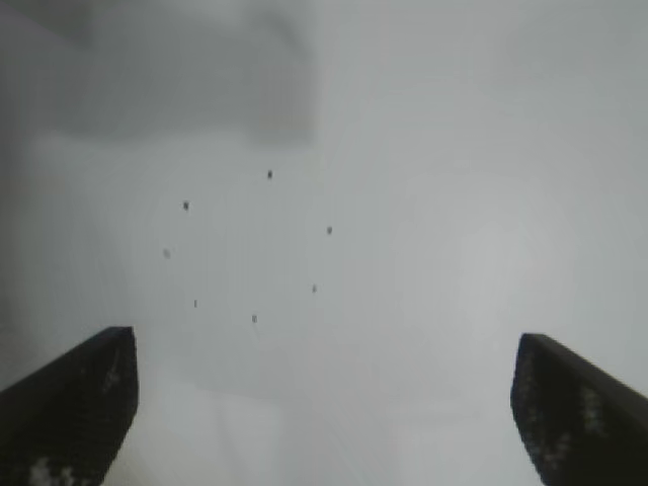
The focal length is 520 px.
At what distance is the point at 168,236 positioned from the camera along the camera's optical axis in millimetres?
284

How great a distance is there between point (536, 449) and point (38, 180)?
0.877 ft

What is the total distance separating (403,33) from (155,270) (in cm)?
18.2

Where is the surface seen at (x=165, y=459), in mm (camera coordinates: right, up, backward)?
(-99, -140, -322)

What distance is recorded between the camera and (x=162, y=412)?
313 mm

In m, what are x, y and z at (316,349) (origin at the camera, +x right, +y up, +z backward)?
(-0.006, -0.069, -0.303)

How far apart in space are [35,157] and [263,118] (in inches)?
4.78

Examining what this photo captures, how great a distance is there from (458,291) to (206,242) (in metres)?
0.143

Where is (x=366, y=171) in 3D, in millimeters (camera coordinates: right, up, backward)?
(20, 32, -275)

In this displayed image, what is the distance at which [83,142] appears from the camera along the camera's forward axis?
273 mm

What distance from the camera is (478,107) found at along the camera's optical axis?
0.881ft

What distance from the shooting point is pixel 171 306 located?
0.294 metres

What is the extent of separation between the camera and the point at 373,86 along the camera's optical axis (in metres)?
0.266

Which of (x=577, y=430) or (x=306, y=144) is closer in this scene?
(x=577, y=430)

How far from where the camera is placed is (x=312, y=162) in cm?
27.3

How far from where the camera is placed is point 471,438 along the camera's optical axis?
32.1cm

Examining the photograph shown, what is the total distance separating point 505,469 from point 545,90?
0.749ft

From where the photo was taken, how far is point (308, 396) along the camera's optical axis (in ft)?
1.021

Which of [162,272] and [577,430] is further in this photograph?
[162,272]

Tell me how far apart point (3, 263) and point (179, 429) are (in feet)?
0.454

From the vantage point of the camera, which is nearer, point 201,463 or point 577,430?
point 577,430
